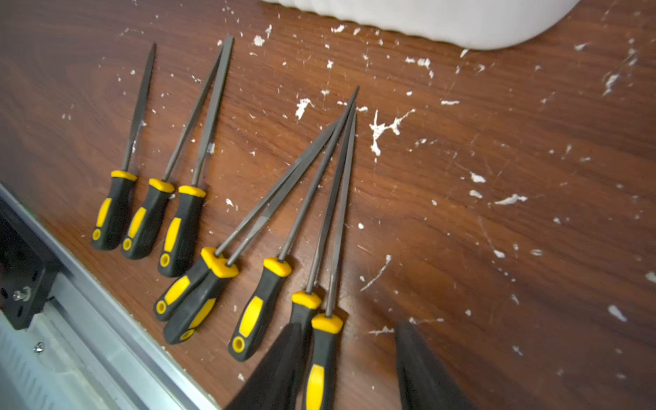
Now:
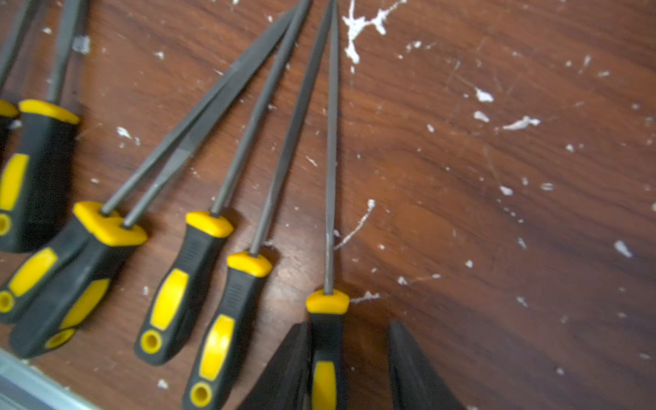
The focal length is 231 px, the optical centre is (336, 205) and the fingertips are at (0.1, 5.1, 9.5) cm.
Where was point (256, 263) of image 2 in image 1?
[310, 299]
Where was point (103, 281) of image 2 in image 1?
[213, 299]
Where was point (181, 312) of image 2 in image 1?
[257, 326]
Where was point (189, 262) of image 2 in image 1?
[264, 292]
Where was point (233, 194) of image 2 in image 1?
[292, 245]
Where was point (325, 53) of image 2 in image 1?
[355, 149]
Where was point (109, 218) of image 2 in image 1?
[219, 258]
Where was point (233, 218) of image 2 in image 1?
[292, 262]
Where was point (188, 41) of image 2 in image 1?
[270, 144]
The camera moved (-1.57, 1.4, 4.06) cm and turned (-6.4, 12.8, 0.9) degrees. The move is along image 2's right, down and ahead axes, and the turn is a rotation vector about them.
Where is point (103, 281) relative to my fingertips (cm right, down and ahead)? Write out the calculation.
In image 1: (213, 299)
Lens distortion: small
With the camera's turn undone = (213, 299) rotated by (6.4, -12.8, -0.9) degrees = (146, 285)
Parallax in x = 146 − 103 = 43 px
Pixels from centre = 146 − 336 = -190 px
Depth = (focal length × move right − pixels from centre × move ahead) ÷ parallax = (231 × (-1.57) − (-190) × 4.06) ÷ 43 = (-362.67 − (-771.4)) ÷ 43 = 408.73 ÷ 43 = 9.5 cm
Right of the camera ≈ -9.6 cm
Down from the camera ≈ 2.9 cm
Offset = (right, down, depth) − fingertips = (-9.6, 2.9, 9.5) − (0.1, 5.1, 9.5) = (-9.7, -2.2, 0.0) cm
Would closing now pinch that exact spot? no
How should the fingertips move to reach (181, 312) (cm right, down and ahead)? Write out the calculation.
In image 1: (257, 326)
Lens distortion: small, but non-square pixels can throw off triangulation
Estimated depth ≈ 9.4 cm
Right of the camera ≈ -6.4 cm
Down from the camera ≈ 4.1 cm
Offset = (right, down, depth) − fingertips = (-6.4, 4.1, 9.4) − (0.1, 5.1, 9.5) = (-6.5, -1.0, -0.1) cm
Would closing now pinch that exact spot? no
